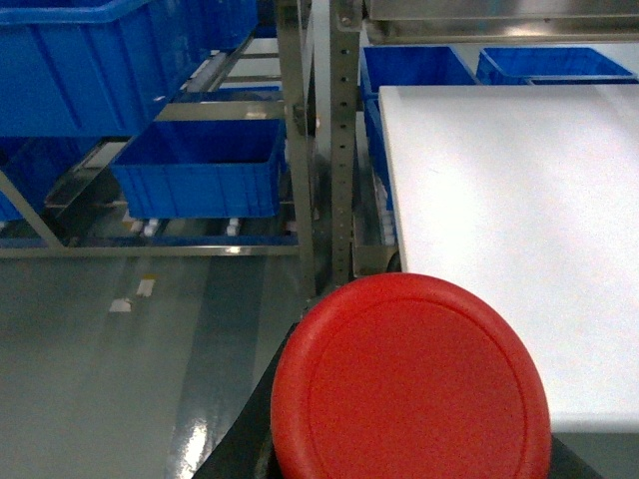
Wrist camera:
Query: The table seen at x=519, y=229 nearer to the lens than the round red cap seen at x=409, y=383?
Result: no
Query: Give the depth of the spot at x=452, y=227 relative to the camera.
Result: about 43.8 centimeters
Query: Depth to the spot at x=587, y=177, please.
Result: about 48.8 centimeters
